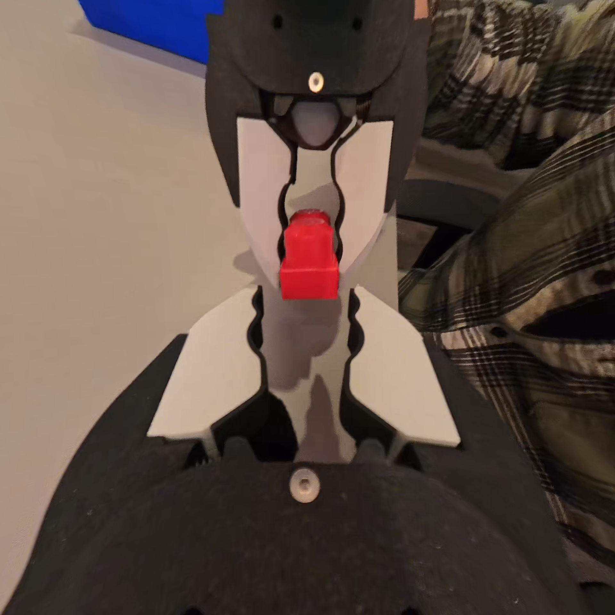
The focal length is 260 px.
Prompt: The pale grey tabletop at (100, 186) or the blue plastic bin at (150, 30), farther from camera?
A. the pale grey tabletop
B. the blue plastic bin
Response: B

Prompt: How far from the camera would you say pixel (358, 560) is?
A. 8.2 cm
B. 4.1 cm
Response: B

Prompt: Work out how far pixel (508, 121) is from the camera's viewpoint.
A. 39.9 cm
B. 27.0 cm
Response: B

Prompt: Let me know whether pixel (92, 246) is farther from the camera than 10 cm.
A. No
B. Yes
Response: B

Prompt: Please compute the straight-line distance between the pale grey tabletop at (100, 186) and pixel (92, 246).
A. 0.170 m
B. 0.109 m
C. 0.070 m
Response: C

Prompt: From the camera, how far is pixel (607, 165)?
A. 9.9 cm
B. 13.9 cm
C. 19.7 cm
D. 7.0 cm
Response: C

